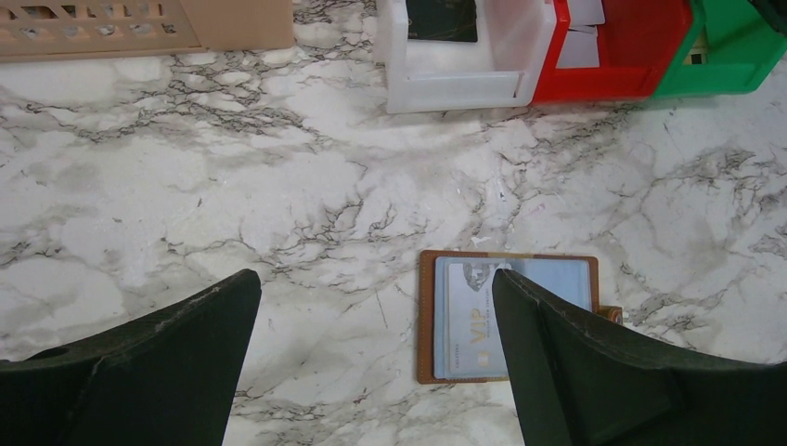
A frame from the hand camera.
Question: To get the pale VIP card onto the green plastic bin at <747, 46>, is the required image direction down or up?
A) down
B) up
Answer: B)

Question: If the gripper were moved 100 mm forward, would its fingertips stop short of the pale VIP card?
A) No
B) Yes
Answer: A)

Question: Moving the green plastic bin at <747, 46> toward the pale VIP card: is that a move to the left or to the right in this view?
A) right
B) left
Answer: B)

